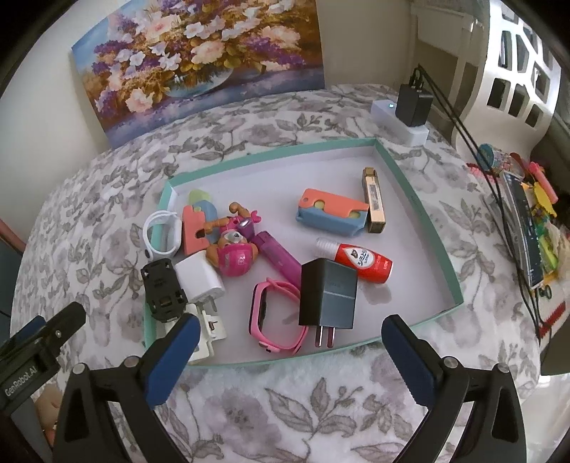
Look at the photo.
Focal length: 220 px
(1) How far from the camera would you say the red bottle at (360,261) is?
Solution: Approx. 7.2 in
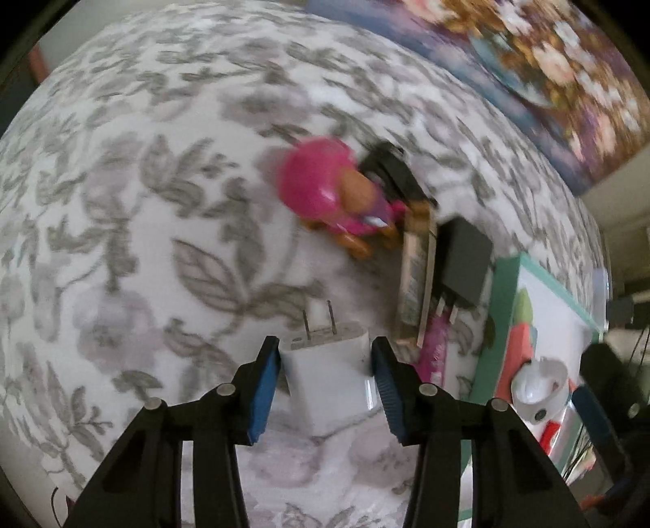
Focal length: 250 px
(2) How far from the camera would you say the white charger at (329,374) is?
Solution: Approx. 4.0 in
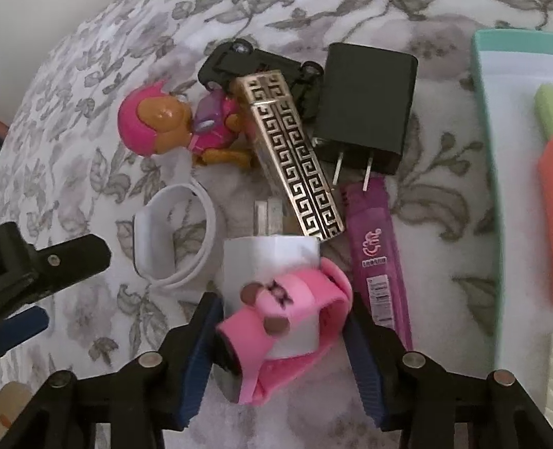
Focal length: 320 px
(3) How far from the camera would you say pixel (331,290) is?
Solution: Approx. 3.8 in
